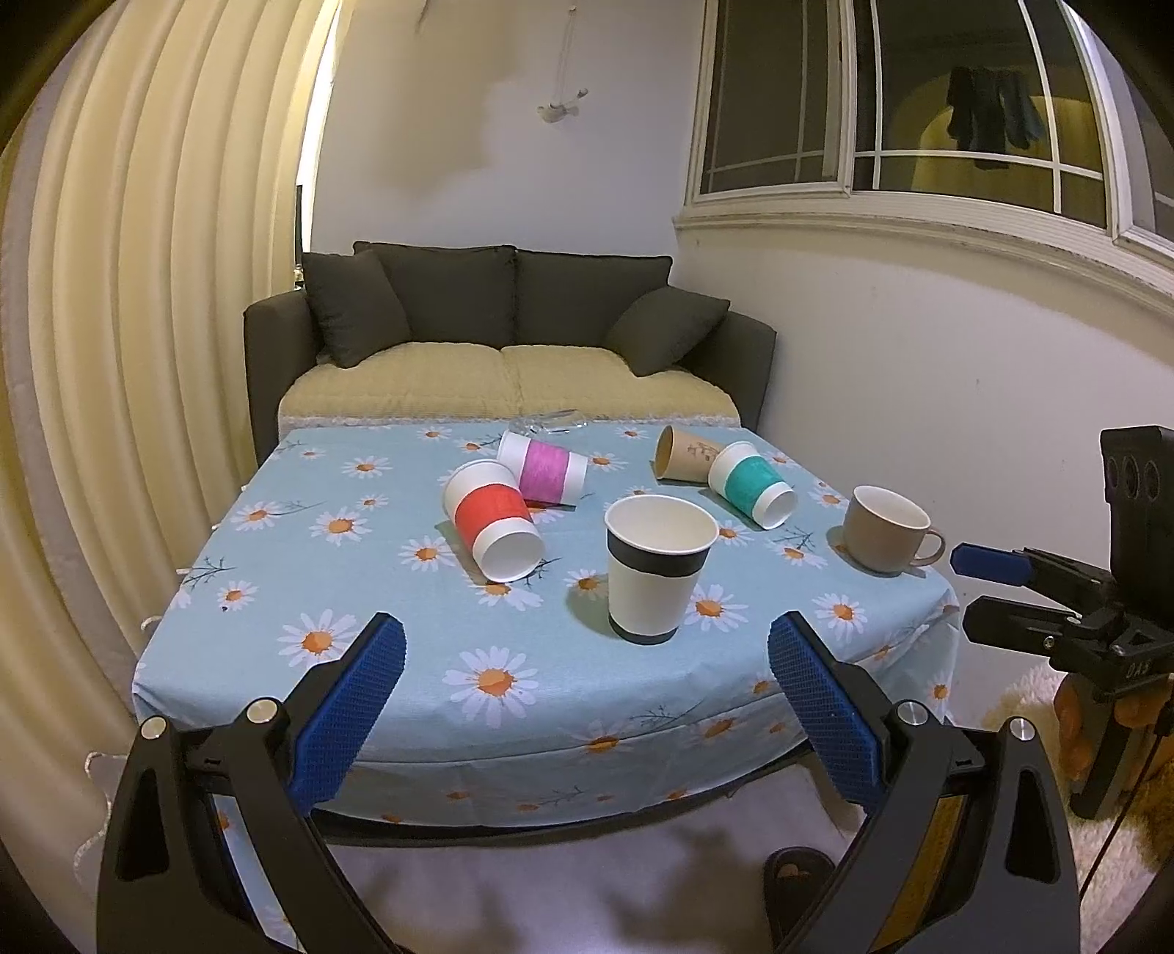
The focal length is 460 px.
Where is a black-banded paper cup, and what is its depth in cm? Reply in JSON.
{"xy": [658, 538], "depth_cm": 28.3}
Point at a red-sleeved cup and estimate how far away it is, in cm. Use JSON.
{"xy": [486, 508], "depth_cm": 35.2}
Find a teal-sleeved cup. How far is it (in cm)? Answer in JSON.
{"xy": [743, 475], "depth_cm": 48.5}
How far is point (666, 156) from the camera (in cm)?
136.2
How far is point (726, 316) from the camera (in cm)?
115.9
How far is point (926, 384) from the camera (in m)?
0.675
